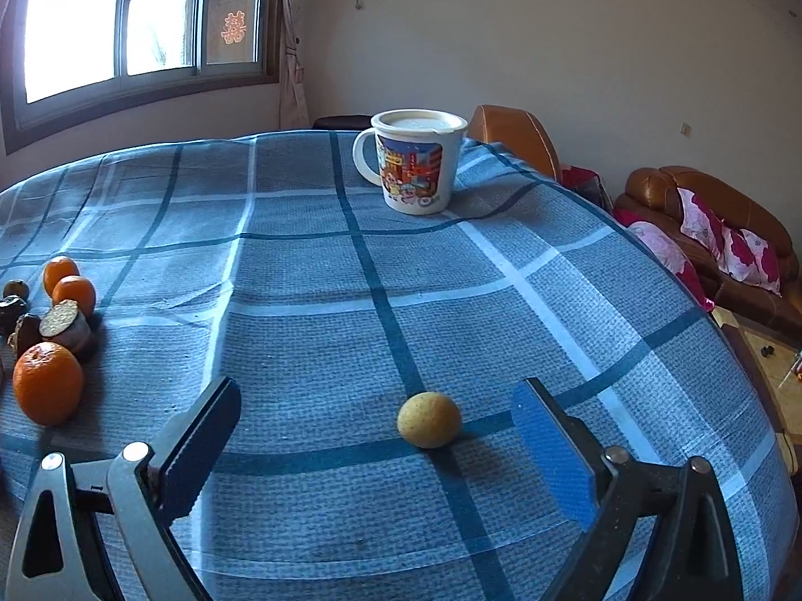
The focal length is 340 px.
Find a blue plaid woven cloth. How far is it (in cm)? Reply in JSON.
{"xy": [314, 244], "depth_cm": 28.7}
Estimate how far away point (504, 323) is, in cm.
21.1
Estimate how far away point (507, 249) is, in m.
0.265
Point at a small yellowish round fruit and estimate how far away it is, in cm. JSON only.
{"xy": [429, 419], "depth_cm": 13.2}
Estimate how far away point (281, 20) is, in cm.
172.7
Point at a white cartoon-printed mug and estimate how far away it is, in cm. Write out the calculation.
Position in the image: (416, 165)
Edge pixels: (376, 154), (457, 169)
Size in pixels = sqrt((457 - 376)^2 + (169 - 154)^2) = 82 px
Real size ≈ 8.2 cm
Depth = focal length * real size / size in pixels = 340 * 8.2 / 82 = 34.0 cm
